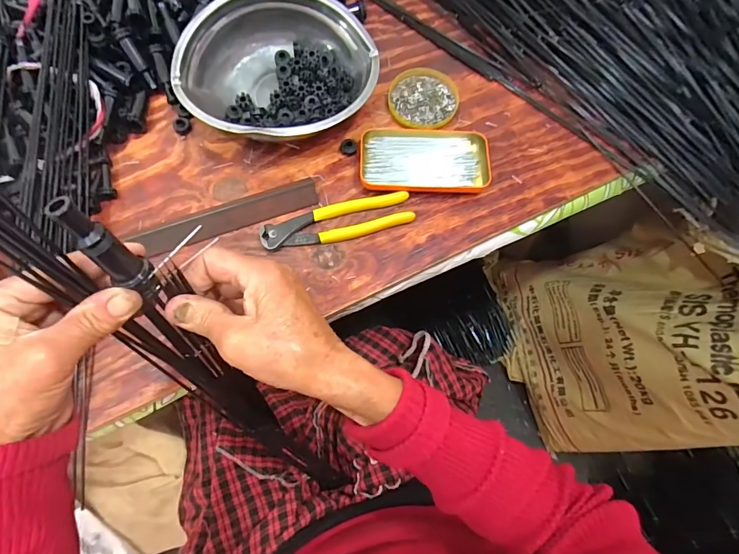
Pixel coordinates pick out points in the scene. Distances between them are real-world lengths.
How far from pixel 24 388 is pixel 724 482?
138.0cm

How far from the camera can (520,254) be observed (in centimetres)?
127.8

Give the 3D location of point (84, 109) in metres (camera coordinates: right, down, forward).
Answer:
(-0.319, -0.188, 0.444)

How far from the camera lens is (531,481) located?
0.28 metres

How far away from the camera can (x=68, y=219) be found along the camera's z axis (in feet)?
0.64

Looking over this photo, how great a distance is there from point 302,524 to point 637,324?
70.0cm

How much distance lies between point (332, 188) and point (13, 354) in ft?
1.10

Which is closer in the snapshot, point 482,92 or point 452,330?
point 482,92

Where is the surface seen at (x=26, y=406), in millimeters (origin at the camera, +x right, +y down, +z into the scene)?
(-178, 67, 204)

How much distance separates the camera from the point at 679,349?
737 mm

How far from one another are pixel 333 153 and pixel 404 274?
0.17 metres

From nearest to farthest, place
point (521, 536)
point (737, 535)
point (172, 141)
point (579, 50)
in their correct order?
point (521, 536), point (172, 141), point (579, 50), point (737, 535)

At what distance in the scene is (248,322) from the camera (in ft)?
0.82

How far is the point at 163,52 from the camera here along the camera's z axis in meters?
0.48

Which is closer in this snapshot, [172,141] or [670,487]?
[172,141]

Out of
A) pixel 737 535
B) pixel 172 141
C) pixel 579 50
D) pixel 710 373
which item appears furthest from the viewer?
pixel 737 535

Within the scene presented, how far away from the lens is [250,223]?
0.45 metres

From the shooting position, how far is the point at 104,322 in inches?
9.13

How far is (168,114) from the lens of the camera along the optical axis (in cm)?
49.1

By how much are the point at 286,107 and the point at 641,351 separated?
0.77m

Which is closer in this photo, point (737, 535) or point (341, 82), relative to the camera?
point (341, 82)

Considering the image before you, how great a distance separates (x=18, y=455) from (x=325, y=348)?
0.18 metres

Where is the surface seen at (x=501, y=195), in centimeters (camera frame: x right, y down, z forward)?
(15.1, -9.5, 48.7)
